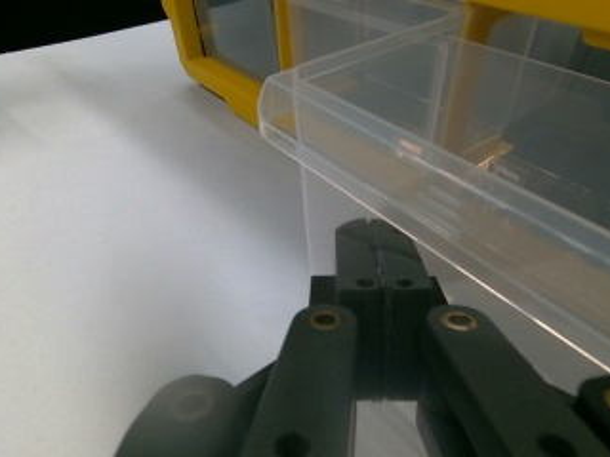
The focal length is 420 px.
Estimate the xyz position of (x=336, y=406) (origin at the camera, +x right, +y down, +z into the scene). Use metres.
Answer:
(0.004, 0.023, 0.053)

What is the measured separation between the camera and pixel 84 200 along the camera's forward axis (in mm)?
246

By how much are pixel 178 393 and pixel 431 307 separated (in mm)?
46

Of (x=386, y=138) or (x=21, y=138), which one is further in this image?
(x=21, y=138)

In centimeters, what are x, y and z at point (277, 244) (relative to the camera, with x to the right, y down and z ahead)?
(-1.3, 0.8, 21.1)

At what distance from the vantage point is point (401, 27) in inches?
6.55

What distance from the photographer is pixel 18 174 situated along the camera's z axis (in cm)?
27.1

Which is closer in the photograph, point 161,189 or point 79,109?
point 161,189

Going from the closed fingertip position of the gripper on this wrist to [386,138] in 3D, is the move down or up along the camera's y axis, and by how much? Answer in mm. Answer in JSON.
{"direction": "up", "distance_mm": 23}

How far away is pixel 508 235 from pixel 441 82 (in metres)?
0.120

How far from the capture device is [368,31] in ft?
0.645

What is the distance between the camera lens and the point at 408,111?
0.526 feet

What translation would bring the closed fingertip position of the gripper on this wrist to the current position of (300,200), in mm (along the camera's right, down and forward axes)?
(-19, -22, 125)

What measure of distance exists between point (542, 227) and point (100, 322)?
177mm

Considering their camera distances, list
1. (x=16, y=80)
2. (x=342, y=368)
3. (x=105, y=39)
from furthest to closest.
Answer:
1. (x=105, y=39)
2. (x=16, y=80)
3. (x=342, y=368)

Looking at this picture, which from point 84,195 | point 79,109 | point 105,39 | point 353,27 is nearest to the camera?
point 353,27

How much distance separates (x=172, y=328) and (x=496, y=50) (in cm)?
17.2

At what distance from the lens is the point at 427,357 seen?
0.069 metres

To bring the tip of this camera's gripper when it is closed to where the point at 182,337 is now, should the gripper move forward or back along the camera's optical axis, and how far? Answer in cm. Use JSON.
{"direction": "forward", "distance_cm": 6.2}

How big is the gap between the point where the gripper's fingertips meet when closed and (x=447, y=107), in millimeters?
96

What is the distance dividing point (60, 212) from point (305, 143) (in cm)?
19.9

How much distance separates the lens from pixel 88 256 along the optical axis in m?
0.213

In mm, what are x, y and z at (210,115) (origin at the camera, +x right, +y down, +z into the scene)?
(-71, -86, 319)

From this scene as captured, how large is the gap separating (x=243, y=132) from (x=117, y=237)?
0.119 metres

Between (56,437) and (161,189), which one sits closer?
(56,437)

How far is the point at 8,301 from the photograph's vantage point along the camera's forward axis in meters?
0.194

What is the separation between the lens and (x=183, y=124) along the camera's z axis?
1.018 feet
